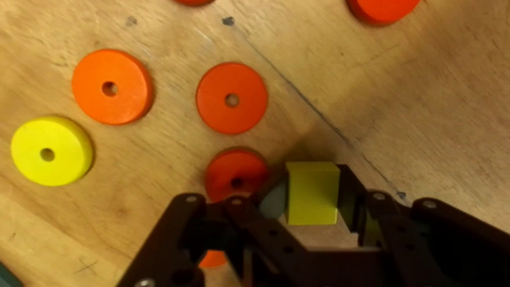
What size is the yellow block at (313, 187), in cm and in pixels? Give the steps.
True size ≈ 3.3 cm
Opposite edges: (313, 162), (313, 224)
Size in the image = 224 - 162 = 62 px
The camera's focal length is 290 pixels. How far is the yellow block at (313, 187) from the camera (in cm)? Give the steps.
Depth = focal length * true size / size in the image = 290 * 3.3 / 62 = 15.4 cm
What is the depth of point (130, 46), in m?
0.145
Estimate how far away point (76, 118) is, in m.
0.153
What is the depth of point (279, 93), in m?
0.157
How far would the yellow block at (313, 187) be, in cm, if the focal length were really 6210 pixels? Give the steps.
Depth = focal length * true size / size in the image = 6210 * 3.3 / 62 = 330.5 cm
